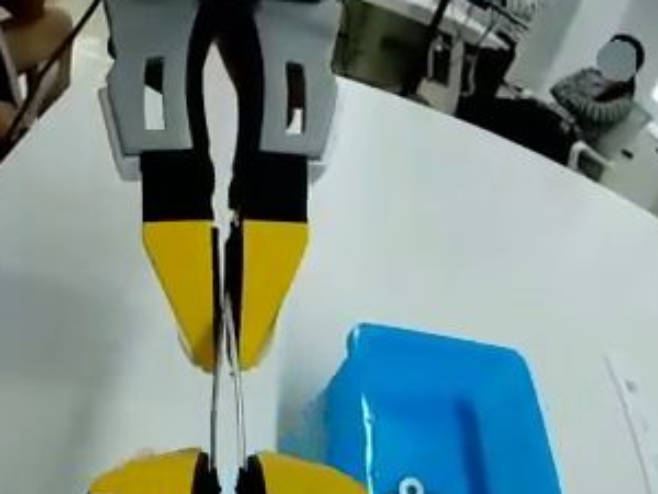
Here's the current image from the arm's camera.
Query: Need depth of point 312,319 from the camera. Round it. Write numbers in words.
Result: Thirty centimetres
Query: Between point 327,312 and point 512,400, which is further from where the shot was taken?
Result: Point 327,312
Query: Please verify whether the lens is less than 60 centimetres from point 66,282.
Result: Yep
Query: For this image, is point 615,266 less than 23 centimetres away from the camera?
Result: Nope
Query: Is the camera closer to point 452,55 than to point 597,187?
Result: Nope
